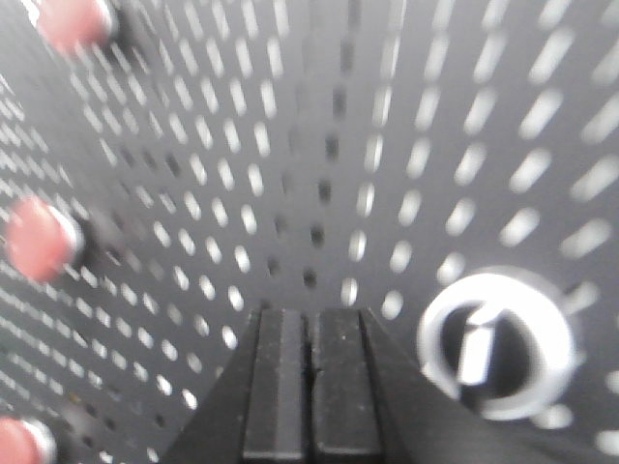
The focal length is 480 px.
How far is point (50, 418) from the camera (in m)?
0.266
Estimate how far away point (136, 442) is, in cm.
22.8
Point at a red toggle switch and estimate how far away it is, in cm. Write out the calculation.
Pixel: (44, 237)
Endpoints: (21, 273), (58, 211)
Span in pixels = sqrt((58 - 21)^2 + (273 - 211)^2) = 72 px
Actual span ≈ 3.5 cm
Depth = focal length * actual span / span in pixels = 480 * 3.5 / 72 = 23.3 cm
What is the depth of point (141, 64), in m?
0.215
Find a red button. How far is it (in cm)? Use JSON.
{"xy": [22, 439], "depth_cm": 24.6}
